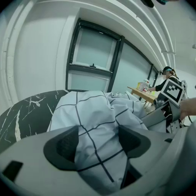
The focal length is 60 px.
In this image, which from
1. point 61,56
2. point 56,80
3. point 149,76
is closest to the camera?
point 61,56

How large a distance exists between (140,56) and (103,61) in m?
1.22

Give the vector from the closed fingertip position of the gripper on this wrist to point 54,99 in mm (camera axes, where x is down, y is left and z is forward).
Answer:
(-43, 244, 156)

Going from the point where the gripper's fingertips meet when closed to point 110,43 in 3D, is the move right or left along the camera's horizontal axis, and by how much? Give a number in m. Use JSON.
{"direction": "right", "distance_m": 0.230}

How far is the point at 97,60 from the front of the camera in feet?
3.23

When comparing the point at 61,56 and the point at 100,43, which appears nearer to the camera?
the point at 61,56

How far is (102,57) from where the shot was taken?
3.208 ft

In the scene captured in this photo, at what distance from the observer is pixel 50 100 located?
0.25m

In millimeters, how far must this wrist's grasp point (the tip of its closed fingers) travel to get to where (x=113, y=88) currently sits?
1354

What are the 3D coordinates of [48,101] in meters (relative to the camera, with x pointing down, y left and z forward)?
(0.021, 0.242, 0.236)

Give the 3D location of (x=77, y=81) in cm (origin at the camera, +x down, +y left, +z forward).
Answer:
(-31.3, 37.9, 103.3)

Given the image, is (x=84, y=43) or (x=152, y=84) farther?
(x=152, y=84)

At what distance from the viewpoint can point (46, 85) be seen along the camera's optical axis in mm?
589

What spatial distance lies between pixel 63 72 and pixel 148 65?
8.222 ft

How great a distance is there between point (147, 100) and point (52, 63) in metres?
1.40

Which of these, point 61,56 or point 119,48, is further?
point 119,48

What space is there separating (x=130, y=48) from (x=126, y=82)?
2.892 ft

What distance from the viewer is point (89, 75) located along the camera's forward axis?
105.1 centimetres

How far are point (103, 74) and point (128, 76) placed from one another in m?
0.73

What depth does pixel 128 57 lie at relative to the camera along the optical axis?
1109 mm

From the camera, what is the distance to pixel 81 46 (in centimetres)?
76.7

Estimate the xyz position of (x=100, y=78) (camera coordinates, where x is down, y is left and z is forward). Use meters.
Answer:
(-0.411, -0.051, 1.160)

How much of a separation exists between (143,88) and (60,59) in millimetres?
1374

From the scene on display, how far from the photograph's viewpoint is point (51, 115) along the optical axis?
17.6cm

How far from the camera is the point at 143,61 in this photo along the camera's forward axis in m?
1.32

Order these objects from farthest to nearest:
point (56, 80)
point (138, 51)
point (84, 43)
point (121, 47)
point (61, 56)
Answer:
point (138, 51) → point (121, 47) → point (84, 43) → point (56, 80) → point (61, 56)
